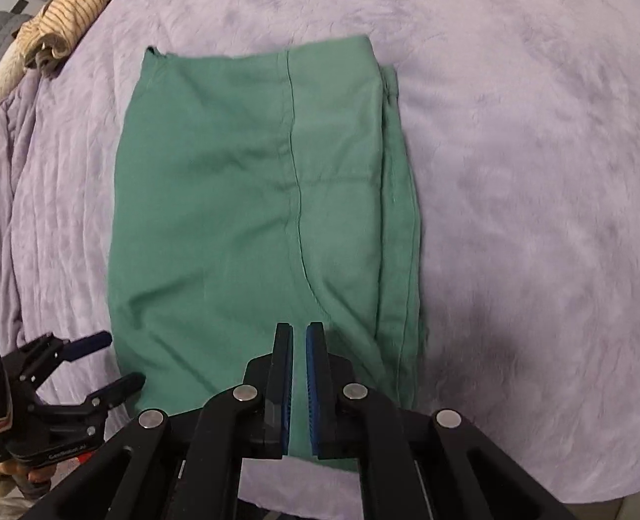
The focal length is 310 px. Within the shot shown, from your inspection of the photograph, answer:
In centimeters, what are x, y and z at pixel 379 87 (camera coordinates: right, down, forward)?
(4.3, -11.9, 18.6)

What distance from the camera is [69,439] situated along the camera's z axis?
13.8 cm

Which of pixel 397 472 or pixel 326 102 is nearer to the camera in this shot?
pixel 397 472

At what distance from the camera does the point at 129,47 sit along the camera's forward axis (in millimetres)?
335

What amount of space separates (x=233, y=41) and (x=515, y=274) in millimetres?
318

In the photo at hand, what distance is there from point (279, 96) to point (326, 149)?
0.179ft

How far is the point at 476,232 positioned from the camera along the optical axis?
0.554 feet

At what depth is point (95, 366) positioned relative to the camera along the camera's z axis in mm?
288

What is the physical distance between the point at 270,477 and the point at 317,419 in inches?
7.51

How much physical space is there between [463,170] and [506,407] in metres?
0.15

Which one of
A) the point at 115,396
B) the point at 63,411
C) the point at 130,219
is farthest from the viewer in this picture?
the point at 130,219

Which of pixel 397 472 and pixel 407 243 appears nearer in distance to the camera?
pixel 397 472

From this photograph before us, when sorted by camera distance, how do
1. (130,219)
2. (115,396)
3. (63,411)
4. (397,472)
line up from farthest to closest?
(130,219) > (115,396) > (63,411) > (397,472)

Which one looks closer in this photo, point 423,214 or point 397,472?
point 397,472

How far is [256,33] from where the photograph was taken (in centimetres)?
23.4

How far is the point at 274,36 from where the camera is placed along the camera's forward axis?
8.89 inches

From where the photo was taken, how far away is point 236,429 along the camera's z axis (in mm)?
64

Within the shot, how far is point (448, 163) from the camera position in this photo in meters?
0.18

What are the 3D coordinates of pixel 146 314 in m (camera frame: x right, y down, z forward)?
(-0.142, 0.046, 0.222)

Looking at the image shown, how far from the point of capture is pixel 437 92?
18.3 cm

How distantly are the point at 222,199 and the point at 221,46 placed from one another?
0.18 metres

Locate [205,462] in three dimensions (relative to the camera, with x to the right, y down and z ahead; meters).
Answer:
(-0.023, 0.042, 0.050)

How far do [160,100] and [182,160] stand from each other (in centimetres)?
9.0
